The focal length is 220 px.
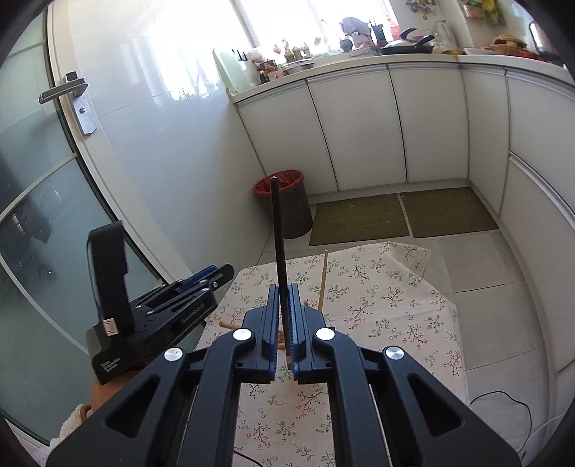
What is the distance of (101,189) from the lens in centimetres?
33.3

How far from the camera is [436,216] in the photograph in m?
0.92

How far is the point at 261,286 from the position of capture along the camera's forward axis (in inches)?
24.42

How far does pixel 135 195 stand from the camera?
0.42 meters

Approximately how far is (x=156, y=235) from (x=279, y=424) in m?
0.50

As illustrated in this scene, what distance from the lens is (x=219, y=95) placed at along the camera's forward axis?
0.90m

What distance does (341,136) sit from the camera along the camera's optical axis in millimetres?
1014

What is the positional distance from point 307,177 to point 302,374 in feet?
4.05

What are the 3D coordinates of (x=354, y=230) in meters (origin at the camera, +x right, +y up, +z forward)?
(0.353, 0.037, 1.067)

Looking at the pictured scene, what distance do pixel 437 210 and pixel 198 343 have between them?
3.900ft

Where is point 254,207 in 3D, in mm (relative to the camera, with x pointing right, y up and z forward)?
(-152, 157, 1148)

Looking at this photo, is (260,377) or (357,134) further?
(357,134)

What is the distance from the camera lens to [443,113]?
0.75 meters

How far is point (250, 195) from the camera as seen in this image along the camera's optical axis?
112.4 centimetres

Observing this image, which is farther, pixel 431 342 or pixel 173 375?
pixel 431 342

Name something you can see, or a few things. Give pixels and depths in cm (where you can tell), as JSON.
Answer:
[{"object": "table", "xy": [395, 305], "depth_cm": 43.2}, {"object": "black chopstick", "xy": [279, 248]}]

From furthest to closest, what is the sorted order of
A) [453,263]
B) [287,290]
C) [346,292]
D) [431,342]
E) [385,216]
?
[385,216], [453,263], [346,292], [431,342], [287,290]

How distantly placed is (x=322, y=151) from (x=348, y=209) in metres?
0.36
